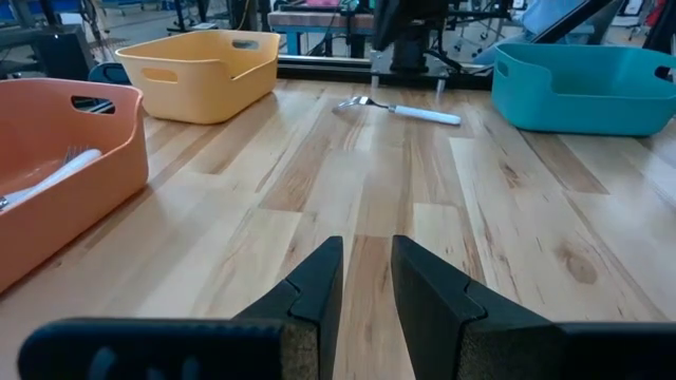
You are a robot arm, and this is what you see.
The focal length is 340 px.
> If the end effector travels 57 centimeters straight along where it's pointed, does it stop short of the white-handled fork located at 407,111?
no
> Could you tell me how far to the left or right the white-handled fork located at 407,111 is from the fingers in cm?
right 7.6 centimeters
> how far up or down should you move the gripper, in its own frame, to line up on the white-handled fork located at 407,111 in cm?
up 0.3 centimeters
